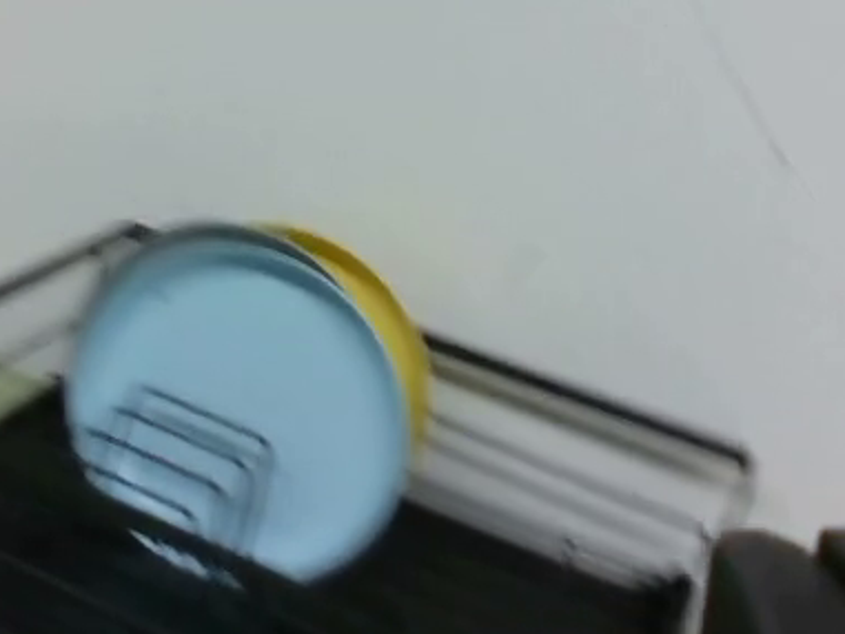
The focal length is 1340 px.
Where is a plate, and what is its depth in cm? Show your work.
Location: (236, 404)
Edges: (85, 317), (406, 462)
Size in the image = √((406 - 85)² + (462 - 317)²) = 352 px
True size ≈ 19.1 cm
Depth = focal length × true size / size in the image = 1340 × 19.1 / 352 = 72.7 cm
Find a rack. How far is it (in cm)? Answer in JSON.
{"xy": [506, 630], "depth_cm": 67.9}
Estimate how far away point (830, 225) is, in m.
0.684
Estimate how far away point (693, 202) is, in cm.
71.0
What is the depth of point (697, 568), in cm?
76.3
